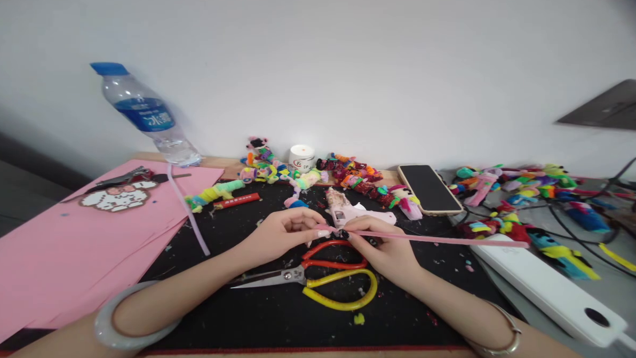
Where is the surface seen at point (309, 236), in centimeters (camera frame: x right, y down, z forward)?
(-1.1, 10.0, 22.4)

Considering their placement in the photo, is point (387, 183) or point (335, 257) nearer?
point (335, 257)

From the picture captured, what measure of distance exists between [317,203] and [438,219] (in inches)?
9.68

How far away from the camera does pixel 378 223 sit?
0.693ft

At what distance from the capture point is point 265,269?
0.24 meters

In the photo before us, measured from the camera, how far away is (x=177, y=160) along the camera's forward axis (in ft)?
1.15

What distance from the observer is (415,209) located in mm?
315

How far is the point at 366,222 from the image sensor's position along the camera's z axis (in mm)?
216

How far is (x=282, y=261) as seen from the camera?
0.25m

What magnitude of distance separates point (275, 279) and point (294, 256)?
4.3 cm

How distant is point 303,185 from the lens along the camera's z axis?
13.37 inches

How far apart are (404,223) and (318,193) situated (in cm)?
17.9

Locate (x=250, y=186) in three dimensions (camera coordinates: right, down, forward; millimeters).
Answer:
(-138, 20, 348)

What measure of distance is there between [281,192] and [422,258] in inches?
11.30

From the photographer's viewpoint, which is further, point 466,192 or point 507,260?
point 466,192

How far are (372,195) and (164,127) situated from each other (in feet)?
1.33

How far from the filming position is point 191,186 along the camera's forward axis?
1.102 feet

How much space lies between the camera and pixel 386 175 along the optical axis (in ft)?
1.42

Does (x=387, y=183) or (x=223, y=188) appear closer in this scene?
(x=223, y=188)

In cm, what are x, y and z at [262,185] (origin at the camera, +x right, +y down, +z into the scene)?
(-11.7, 1.8, 35.5)

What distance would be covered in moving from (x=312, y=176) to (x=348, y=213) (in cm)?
12.2
